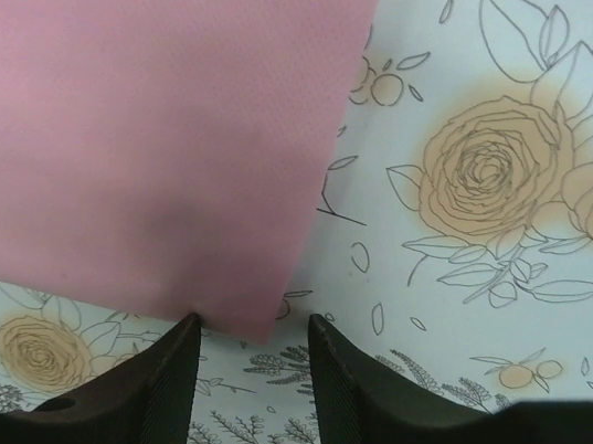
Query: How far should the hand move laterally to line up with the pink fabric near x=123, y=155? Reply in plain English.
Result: The lateral shift required before the jaws line up with the pink fabric near x=123, y=155 is 0.037m to the left.
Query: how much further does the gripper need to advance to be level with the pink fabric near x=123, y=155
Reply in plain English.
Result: For the fingertips to be even with the pink fabric near x=123, y=155, the arm must advance 0.022m.
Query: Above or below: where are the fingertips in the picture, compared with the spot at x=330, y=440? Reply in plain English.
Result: In the picture, the fingertips are above the spot at x=330, y=440.
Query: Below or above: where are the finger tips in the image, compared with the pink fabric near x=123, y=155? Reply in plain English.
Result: In the image, the finger tips are below the pink fabric near x=123, y=155.
